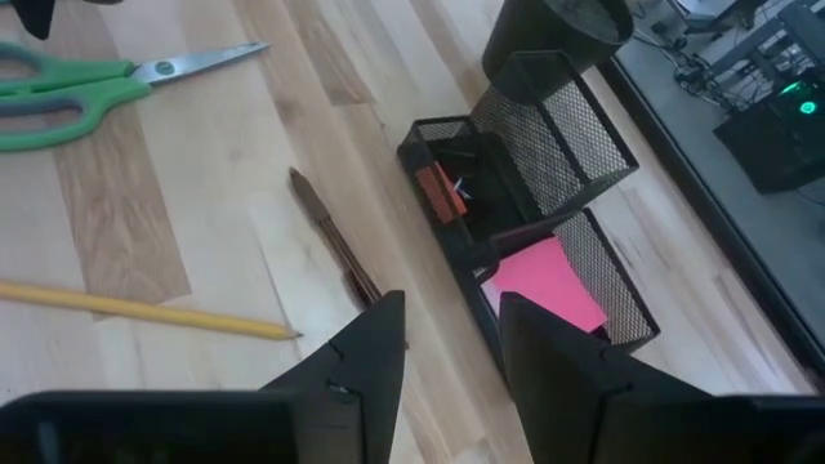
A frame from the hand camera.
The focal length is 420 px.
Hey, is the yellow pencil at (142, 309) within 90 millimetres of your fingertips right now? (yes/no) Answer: No
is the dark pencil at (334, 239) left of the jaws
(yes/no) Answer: Yes
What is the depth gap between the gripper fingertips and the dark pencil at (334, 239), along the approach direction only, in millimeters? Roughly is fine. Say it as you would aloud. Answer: One hundred sixty-five millimetres
